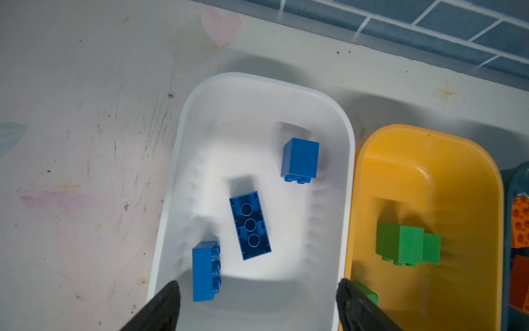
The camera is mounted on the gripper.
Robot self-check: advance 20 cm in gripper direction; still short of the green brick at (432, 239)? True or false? False
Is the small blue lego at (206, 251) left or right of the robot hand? Left
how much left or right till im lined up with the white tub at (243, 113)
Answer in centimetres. 1.5 cm to the left
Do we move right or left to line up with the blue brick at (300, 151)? Right
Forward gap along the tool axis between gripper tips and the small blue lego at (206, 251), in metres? 0.074 m
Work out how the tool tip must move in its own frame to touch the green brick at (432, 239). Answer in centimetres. 20.3 cm to the right, 6.7 cm down, 9.7 cm forward
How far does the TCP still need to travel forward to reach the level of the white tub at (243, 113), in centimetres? 16.8 cm
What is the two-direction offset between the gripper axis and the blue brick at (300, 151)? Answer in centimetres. 4.8 cm to the right, 2.1 cm up
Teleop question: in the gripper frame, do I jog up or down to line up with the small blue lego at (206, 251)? Down
